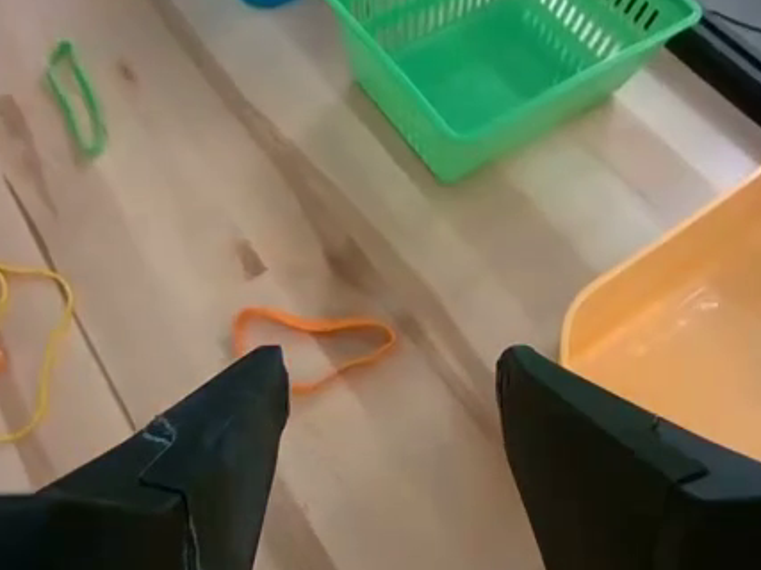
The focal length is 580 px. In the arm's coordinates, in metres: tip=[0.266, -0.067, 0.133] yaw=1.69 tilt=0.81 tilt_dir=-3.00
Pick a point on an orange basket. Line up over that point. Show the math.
Orange basket: at (747, 330)
Where the gripper would land: (379, 469)
Offset right in the image: about 0.170 m
Offset up in the image: about 0.061 m
Image right, in the arm's axes = (cos(yaw), sin(yaw)) = (cos(1.69), sin(1.69)) = (-0.119, 0.993)
Image up, in the arm's axes = (-sin(yaw), cos(yaw)) = (-0.993, -0.119)
Move = offset right * image right + offset up * image up = 0.170 * (-0.119, 0.993) + 0.061 * (-0.993, -0.119) = (-0.081, 0.162) m
Goal = tip + move = (0.266, -0.067) + (-0.081, 0.162) = (0.185, 0.095) m
Distance to move = sqrt((-0.081)^2 + 0.162^2) = 0.181 m
Lined up before the move (within 0.02 m)? 0.181 >= 0.02, so no
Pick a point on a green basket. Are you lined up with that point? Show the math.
Green basket: at (494, 41)
Where the gripper would land: (379, 469)
Offset right in the image: about 0.071 m
Offset up in the image: about 0.238 m
Image right, in the arm's axes = (cos(yaw), sin(yaw)) = (cos(1.69), sin(1.69)) = (-0.119, 0.993)
Image up, in the arm's axes = (-sin(yaw), cos(yaw)) = (-0.993, -0.119)
Move = offset right * image right + offset up * image up = 0.071 * (-0.119, 0.993) + 0.238 * (-0.993, -0.119) = (-0.245, 0.042) m
Goal = tip + move = (0.266, -0.067) + (-0.245, 0.042) = (0.021, -0.025) m
Distance to move = sqrt((-0.245)^2 + 0.042^2) = 0.249 m
Lined up (within 0.02 m)? 0.249 >= 0.02, so no
